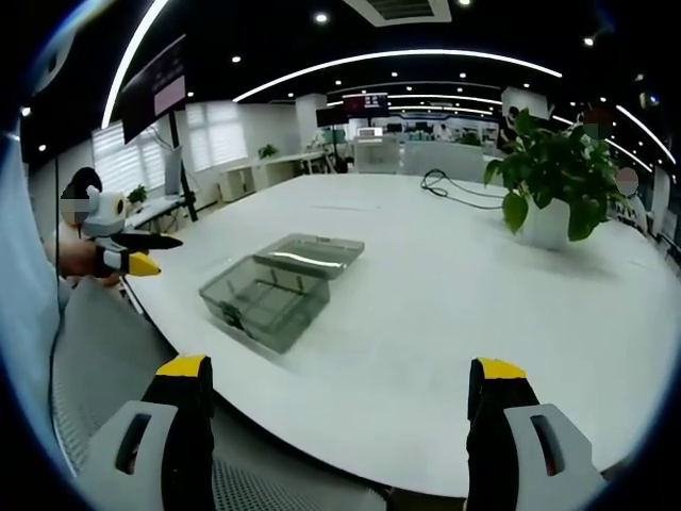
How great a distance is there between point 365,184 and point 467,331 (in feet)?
2.73

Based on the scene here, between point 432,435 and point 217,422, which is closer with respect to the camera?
point 432,435

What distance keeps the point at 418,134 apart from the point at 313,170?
328.9 cm

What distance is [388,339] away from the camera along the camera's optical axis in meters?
0.24

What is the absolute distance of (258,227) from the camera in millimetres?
615

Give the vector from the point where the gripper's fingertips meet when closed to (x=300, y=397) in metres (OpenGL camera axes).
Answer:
(-0.044, -0.073, -0.064)

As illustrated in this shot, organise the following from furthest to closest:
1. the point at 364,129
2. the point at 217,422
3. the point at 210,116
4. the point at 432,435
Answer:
the point at 210,116 → the point at 364,129 → the point at 217,422 → the point at 432,435

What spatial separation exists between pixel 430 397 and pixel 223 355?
0.787 feet

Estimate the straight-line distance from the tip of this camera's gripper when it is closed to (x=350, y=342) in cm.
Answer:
12.6

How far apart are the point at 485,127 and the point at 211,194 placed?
272.52 inches

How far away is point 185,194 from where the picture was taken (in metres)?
0.89

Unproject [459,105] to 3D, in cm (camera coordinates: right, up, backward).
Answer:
(315.5, 414.3, -438.7)

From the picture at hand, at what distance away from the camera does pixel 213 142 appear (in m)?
3.98

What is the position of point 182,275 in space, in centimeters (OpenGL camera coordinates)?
(-36.2, -3.4, -42.2)

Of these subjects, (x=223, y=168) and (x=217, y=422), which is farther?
(x=223, y=168)

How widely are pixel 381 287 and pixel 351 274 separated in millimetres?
61

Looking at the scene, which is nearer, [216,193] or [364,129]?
[364,129]

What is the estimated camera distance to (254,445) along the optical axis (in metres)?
0.14

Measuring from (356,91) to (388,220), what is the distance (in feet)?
19.39

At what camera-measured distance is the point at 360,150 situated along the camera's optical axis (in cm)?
222.1

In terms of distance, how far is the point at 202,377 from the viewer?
78mm

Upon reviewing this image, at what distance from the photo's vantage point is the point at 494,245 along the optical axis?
0.40 meters

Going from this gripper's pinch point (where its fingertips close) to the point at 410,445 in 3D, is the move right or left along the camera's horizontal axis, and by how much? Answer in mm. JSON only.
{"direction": "right", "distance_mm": 54}

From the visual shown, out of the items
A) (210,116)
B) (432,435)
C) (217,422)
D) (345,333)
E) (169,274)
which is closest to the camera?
(432,435)

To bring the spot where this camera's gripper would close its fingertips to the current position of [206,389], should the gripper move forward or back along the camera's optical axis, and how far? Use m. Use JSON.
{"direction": "back", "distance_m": 0.048}

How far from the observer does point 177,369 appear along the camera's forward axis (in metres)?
0.07

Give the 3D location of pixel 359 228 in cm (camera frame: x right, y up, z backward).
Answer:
(4.1, 7.5, -52.6)
